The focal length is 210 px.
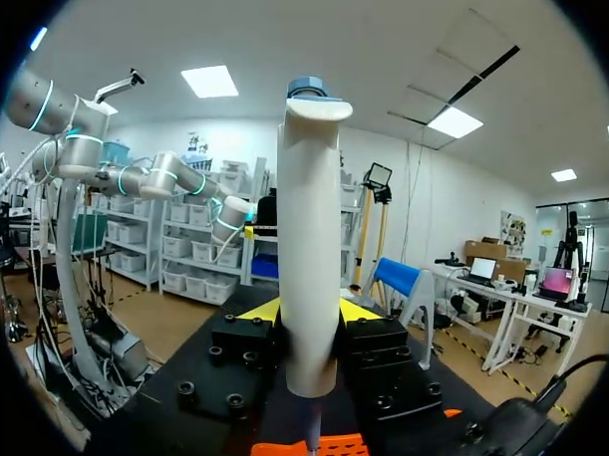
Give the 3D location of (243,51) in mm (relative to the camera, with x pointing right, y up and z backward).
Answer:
(-590, 1650, -1389)

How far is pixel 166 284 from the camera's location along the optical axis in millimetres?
2167

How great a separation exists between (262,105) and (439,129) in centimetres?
242.7

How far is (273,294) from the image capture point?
97.9 centimetres

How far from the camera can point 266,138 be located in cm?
275.8

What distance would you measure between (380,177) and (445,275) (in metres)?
1.346

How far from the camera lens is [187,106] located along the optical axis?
7.777 feet

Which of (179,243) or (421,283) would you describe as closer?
(421,283)

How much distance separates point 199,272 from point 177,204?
904 mm

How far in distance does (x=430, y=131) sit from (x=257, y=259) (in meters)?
2.890

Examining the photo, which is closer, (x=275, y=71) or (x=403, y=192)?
(x=275, y=71)

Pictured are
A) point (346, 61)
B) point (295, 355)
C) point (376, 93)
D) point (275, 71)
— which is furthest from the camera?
point (376, 93)

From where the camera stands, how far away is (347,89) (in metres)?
1.900

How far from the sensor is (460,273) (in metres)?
1.868

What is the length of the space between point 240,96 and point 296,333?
9.369ft

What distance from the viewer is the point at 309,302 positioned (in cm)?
7.6

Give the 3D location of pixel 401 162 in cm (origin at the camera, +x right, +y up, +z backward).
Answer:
(143.6, 97.2, -279.6)

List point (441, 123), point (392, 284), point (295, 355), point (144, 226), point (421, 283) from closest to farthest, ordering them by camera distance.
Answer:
point (295, 355) → point (421, 283) → point (392, 284) → point (441, 123) → point (144, 226)

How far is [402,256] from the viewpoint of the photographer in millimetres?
2758

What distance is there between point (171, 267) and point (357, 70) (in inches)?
125.67

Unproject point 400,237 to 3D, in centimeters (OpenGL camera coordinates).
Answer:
(134.9, -13.7, -275.8)

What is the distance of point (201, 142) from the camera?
8.969 feet
